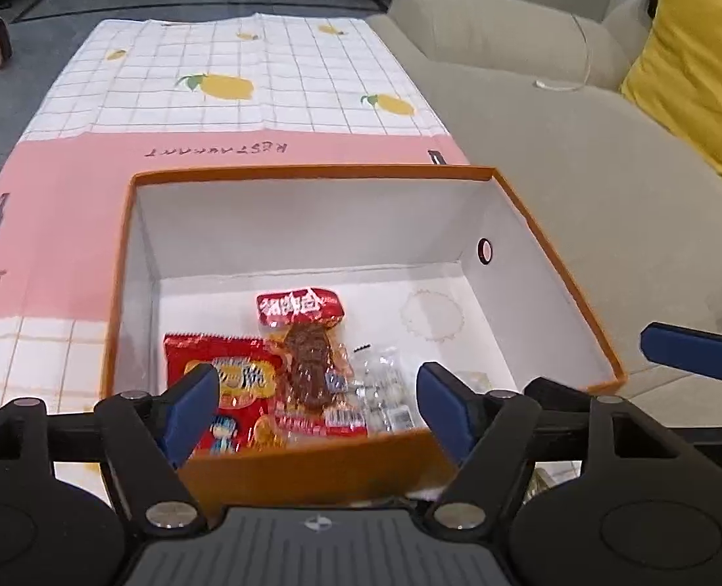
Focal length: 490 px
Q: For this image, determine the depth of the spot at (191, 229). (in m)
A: 0.356 metres
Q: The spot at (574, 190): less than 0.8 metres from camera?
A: yes
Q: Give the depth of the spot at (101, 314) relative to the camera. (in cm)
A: 35.7 centimetres
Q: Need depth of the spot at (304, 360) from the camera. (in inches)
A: 13.3 inches
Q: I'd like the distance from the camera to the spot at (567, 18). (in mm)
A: 1018 millimetres
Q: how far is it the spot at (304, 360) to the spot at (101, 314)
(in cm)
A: 17.3 centimetres
